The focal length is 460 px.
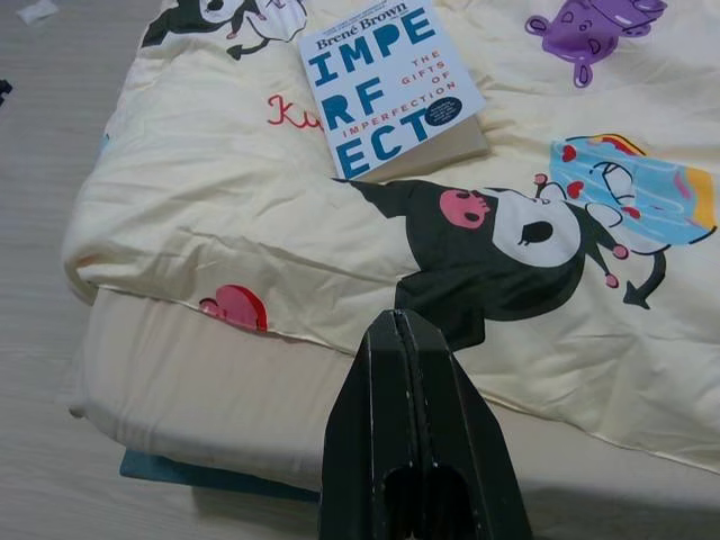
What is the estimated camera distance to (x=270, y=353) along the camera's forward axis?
382 mm

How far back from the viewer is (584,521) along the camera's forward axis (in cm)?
34.6

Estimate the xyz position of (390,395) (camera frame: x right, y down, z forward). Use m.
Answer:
(0.004, 0.021, 0.076)

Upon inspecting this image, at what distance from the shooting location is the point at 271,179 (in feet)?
1.24

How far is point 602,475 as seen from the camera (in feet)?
1.06

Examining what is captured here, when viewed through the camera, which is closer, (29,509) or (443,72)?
(443,72)

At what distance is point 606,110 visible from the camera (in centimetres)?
41.0

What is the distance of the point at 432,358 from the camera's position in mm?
85

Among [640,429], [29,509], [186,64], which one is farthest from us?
[29,509]

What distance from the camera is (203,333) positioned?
0.40 metres

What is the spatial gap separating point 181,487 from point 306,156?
0.68m

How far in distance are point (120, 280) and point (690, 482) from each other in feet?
1.55

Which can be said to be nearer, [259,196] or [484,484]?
[484,484]

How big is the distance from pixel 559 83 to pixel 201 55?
359mm

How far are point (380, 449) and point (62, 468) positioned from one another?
992 millimetres

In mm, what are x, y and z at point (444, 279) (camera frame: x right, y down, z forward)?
(58, 9, 336)

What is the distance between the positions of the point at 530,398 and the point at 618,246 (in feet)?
0.42

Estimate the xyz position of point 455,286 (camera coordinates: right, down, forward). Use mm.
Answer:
(65, 14, 335)

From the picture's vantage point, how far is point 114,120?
513 mm

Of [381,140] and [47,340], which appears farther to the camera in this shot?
[47,340]

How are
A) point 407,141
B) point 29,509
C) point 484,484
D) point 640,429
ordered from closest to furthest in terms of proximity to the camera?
point 484,484 → point 640,429 → point 407,141 → point 29,509

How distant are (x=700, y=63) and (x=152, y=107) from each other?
50.0cm

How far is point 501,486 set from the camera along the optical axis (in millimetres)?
66
